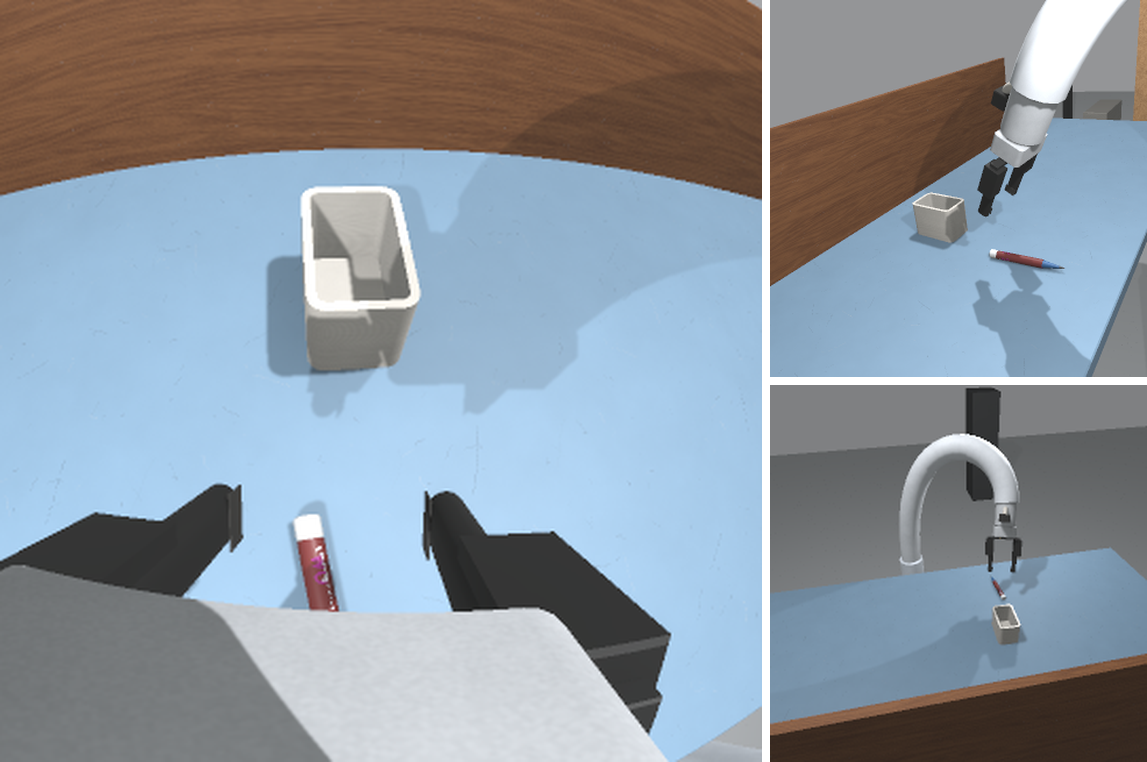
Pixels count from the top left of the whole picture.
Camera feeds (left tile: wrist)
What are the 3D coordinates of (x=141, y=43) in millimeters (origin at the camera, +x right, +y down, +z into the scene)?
(-239, -341, 353)

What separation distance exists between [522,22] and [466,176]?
0.217 m

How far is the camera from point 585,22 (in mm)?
395

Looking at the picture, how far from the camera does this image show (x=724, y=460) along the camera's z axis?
0.307 metres

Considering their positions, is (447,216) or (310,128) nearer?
(447,216)

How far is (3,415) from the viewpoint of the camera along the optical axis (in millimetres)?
252

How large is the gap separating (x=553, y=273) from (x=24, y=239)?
445 mm

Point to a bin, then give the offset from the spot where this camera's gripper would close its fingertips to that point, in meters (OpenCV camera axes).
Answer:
(356,269), offset (-0.001, -0.124, 0.177)

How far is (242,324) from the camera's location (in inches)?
11.98

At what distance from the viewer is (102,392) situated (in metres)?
0.271

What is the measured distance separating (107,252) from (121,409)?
13.6 cm

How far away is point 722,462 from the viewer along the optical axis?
30.6 centimetres

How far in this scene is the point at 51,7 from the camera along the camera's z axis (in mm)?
280

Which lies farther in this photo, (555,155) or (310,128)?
(555,155)

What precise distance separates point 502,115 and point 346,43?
0.218 metres

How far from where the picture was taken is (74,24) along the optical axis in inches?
12.10

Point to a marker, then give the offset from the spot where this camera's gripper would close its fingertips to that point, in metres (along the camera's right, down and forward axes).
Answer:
(316, 563), offset (-0.016, 0.049, 0.078)

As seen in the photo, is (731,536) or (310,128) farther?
(310,128)

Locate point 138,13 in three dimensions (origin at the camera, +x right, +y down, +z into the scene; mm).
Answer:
(-231, -356, 323)
